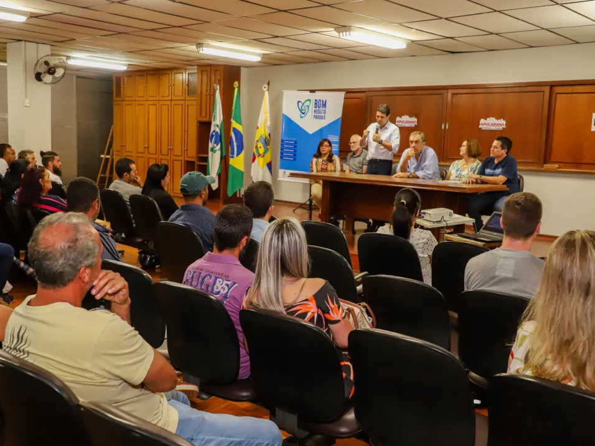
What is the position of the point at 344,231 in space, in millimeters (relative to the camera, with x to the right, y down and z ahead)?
(644, 114, 7790)

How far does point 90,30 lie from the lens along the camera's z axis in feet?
26.2

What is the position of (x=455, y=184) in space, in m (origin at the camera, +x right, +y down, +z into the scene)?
(1.62, -0.40, 5.90)

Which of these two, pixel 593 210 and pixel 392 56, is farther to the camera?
pixel 392 56

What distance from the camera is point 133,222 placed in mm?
5427

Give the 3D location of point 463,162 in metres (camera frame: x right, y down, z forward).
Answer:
(2.12, -0.77, 7.37)

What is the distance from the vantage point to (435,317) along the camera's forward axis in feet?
8.17

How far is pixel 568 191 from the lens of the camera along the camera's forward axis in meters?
8.23

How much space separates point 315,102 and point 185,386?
8.37 metres

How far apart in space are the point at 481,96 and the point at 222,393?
7610 millimetres

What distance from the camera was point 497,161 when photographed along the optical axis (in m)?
6.79

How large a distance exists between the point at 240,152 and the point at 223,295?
8.92m

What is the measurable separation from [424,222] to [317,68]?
6.33 metres

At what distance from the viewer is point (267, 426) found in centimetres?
184

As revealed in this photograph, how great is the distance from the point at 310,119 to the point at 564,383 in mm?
8771

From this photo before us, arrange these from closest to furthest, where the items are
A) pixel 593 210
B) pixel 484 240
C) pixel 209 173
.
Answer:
pixel 484 240 → pixel 593 210 → pixel 209 173

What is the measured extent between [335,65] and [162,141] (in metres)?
4.34

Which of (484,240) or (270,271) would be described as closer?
(270,271)

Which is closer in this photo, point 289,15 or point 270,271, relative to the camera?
point 270,271

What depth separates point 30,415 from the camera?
1425 mm

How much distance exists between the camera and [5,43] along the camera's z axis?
31.4ft

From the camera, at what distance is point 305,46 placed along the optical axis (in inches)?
347

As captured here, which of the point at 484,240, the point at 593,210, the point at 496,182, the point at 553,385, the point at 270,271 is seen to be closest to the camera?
the point at 553,385
